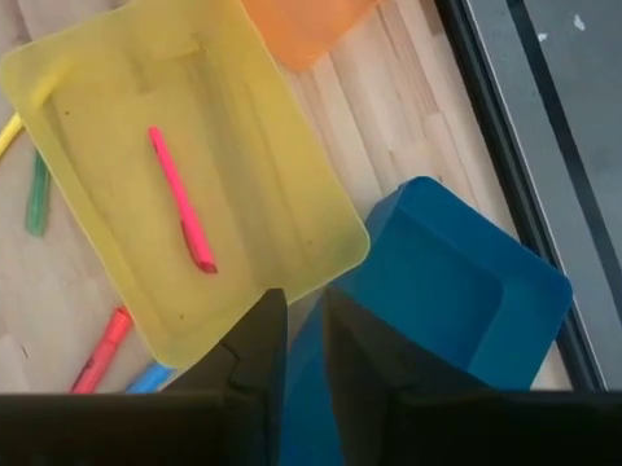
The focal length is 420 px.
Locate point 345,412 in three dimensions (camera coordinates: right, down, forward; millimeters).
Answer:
(7, 36, 85)

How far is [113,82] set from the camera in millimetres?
351

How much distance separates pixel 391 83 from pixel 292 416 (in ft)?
1.101

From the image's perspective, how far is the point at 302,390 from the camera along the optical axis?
1.250 feet

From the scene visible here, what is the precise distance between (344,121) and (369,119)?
2.7 centimetres

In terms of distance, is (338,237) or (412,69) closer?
(338,237)

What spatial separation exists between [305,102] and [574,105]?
1592 millimetres

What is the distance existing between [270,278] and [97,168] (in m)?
0.178

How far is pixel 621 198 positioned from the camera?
5.466 ft

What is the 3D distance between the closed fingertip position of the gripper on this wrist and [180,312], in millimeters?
274

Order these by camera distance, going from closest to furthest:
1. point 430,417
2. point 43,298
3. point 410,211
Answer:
1. point 430,417
2. point 43,298
3. point 410,211

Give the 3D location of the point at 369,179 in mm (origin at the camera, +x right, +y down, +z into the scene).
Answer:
(57, -52, 419)

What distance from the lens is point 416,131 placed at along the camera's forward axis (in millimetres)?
438

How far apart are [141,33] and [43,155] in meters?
0.137

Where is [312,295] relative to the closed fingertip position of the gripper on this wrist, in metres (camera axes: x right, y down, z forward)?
(0.002, 0.039, 0.283)

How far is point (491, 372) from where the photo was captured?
411 mm

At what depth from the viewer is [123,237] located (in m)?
0.345

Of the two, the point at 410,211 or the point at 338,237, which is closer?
the point at 338,237

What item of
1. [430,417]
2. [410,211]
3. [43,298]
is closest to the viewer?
[430,417]

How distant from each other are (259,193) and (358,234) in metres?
0.101

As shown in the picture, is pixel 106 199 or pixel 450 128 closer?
pixel 106 199

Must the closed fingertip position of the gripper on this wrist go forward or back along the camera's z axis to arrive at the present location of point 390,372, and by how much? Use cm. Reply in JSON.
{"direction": "back", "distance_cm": 4.4}

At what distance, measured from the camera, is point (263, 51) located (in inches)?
13.28

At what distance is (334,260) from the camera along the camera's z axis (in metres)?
0.367

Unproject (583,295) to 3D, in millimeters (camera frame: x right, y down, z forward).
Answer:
(968, 225, 1592)

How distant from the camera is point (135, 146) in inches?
13.90

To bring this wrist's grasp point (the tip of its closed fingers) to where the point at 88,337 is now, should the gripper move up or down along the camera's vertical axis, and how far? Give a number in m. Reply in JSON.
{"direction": "down", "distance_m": 0.068}
